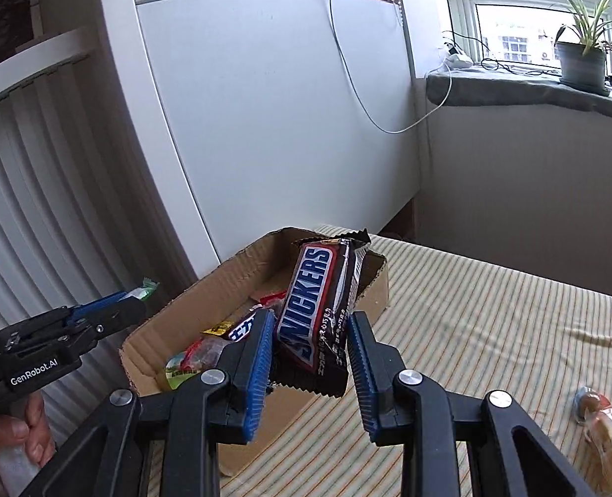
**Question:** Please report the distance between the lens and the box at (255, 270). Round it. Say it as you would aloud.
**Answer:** thirty-nine centimetres

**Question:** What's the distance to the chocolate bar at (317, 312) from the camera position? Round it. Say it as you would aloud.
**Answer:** eleven centimetres

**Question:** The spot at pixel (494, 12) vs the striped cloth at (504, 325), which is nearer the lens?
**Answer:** the striped cloth at (504, 325)

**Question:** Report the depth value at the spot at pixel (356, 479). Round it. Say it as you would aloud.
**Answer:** eighteen centimetres

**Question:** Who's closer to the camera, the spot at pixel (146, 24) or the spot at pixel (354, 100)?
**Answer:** the spot at pixel (146, 24)

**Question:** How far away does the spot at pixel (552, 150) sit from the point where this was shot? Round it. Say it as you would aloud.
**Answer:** forty-nine centimetres

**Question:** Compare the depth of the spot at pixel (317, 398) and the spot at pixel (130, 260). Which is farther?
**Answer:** the spot at pixel (130, 260)

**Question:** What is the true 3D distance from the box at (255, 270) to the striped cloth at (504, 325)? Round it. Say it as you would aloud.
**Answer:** thirty centimetres

